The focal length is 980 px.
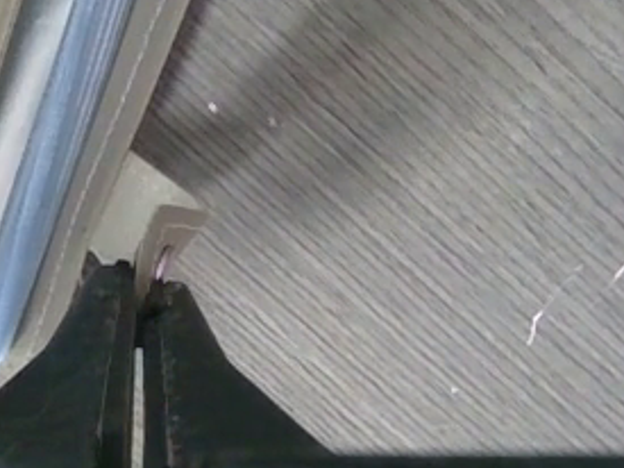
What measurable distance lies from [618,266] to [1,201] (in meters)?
0.117

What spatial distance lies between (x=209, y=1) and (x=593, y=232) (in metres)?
0.084

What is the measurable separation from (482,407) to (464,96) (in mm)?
70

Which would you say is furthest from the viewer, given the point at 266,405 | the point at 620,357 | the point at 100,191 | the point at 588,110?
the point at 620,357

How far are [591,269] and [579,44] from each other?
4.5 cm

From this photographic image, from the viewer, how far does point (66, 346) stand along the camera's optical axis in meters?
0.109

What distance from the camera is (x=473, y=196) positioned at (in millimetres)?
194

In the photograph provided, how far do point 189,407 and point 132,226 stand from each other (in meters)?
0.070

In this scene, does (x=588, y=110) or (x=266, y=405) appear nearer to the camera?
(x=266, y=405)

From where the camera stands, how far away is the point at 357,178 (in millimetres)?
194

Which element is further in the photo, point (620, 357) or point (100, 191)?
point (620, 357)

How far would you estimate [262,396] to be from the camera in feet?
0.318

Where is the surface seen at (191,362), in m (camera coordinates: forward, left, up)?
(0.105, 0.013, -0.014)

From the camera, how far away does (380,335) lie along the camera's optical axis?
0.211 m

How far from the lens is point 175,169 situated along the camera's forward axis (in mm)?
197

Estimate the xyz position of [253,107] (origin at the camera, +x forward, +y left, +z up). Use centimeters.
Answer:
(18.9, 1.2, 2.4)

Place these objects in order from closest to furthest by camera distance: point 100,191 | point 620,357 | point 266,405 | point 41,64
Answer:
point 266,405, point 41,64, point 100,191, point 620,357

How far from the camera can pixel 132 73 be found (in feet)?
0.500

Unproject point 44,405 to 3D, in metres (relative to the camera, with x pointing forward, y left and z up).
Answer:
(0.091, 0.025, -0.016)

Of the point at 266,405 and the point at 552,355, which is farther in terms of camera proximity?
the point at 552,355

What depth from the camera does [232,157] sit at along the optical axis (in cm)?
19.5

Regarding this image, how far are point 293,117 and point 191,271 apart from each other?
4.2cm

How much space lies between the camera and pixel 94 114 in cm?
15.1
